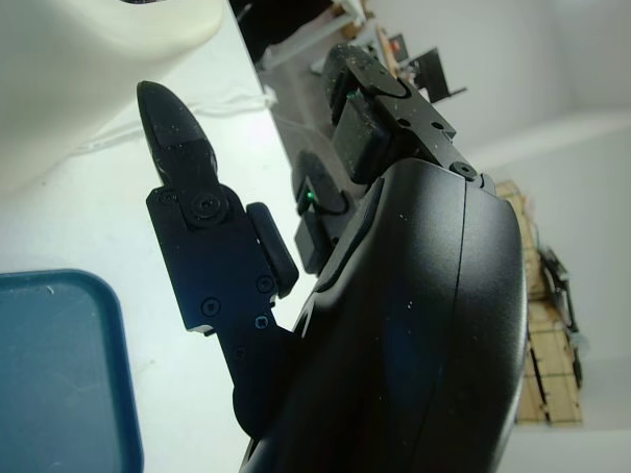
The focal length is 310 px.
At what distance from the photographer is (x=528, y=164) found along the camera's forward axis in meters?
2.476

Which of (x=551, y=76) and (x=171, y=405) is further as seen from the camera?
(x=551, y=76)

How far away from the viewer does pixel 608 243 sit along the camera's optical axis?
2.450 metres

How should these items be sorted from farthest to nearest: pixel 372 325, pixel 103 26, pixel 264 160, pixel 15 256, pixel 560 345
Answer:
pixel 560 345 → pixel 264 160 → pixel 15 256 → pixel 103 26 → pixel 372 325

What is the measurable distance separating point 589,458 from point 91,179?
3.417 meters

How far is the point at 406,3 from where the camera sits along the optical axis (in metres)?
2.600

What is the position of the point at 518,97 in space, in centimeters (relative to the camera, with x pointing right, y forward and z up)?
(164.8, 257.4, 113.0)

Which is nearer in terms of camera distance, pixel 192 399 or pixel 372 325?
pixel 372 325

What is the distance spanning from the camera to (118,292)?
0.229 metres

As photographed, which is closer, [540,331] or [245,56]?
[245,56]

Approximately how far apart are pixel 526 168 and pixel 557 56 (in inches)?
37.50

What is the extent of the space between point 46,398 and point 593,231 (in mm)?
3232

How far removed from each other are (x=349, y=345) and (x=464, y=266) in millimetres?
30

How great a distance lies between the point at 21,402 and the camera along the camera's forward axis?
0.162m

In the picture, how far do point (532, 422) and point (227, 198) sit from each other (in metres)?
3.255

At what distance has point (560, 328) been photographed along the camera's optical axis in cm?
219.6

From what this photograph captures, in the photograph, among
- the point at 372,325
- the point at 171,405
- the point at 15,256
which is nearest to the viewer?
the point at 372,325

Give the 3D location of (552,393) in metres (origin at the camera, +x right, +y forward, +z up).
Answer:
(1.720, 2.336, -1.141)

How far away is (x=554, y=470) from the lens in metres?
2.430

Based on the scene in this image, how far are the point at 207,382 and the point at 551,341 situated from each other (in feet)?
8.845

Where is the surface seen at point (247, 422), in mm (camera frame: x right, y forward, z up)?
(-14, 65, -39)

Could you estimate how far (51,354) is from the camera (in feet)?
0.590

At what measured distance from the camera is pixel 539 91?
2.549 meters
